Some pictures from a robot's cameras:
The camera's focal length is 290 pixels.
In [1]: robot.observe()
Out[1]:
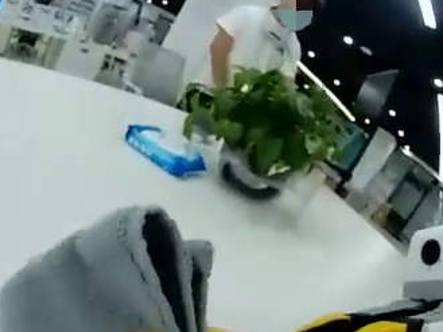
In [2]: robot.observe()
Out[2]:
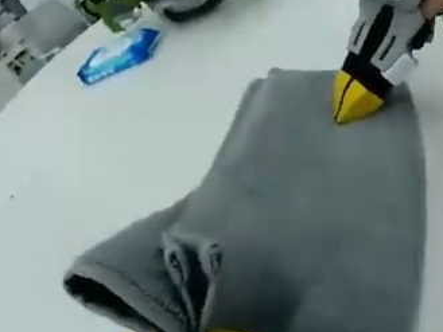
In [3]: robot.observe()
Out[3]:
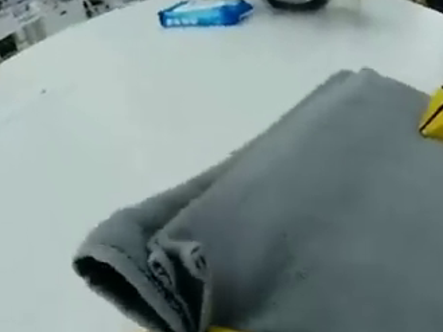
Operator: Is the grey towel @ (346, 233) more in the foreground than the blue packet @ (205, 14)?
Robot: Yes
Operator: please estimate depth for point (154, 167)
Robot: Roughly 20.8cm
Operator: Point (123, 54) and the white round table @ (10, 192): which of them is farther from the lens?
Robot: Point (123, 54)
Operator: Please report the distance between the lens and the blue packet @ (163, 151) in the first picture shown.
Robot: Roughly 57.0cm
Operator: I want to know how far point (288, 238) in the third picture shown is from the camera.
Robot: Roughly 13.6cm
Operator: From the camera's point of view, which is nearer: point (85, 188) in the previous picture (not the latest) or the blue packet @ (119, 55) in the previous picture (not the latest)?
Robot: Point (85, 188) in the previous picture (not the latest)
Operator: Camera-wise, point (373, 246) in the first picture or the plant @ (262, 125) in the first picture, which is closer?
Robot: The plant @ (262, 125) in the first picture
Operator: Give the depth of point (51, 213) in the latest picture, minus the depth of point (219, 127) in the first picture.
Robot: -46.2cm
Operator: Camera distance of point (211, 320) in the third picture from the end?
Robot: Roughly 27.0cm
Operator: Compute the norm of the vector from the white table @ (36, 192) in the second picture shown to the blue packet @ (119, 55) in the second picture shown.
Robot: Roughly 30.7cm
